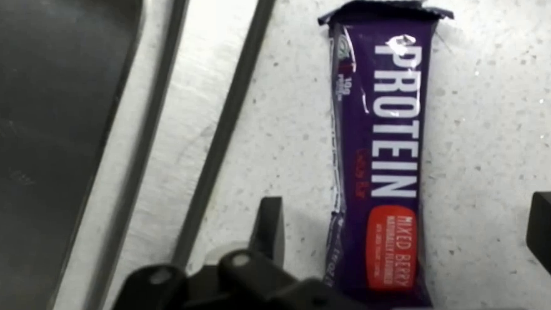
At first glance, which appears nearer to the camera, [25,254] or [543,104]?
[543,104]

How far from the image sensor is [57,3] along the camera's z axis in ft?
1.082

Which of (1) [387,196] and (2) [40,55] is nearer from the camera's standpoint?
(1) [387,196]

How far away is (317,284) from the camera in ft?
0.313

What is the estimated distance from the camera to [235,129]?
0.194 m

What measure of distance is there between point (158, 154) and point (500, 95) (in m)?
0.143

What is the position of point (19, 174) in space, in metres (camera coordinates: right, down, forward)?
(-0.184, 0.014, 0.351)

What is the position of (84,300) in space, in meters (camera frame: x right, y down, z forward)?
(-0.085, 0.065, 0.213)

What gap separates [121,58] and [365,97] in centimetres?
21.8

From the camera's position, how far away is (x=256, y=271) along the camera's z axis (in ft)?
0.355

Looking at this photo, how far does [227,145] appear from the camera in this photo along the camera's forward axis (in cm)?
19.5

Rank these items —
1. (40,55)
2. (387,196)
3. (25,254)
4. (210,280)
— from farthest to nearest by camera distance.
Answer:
(25,254)
(40,55)
(387,196)
(210,280)

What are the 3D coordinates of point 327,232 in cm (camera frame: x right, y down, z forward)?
(2.2, 3.3, 19.4)

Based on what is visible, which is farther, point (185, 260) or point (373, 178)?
point (185, 260)

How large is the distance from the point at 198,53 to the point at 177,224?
7.2 centimetres

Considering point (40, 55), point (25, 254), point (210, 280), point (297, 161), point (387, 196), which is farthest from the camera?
point (25, 254)

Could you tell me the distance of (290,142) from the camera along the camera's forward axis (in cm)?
19.2

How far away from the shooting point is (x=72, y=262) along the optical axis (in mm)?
214

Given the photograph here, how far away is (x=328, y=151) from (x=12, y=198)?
0.891ft

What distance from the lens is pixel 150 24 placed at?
0.645 feet

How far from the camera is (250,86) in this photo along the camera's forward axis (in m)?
0.192
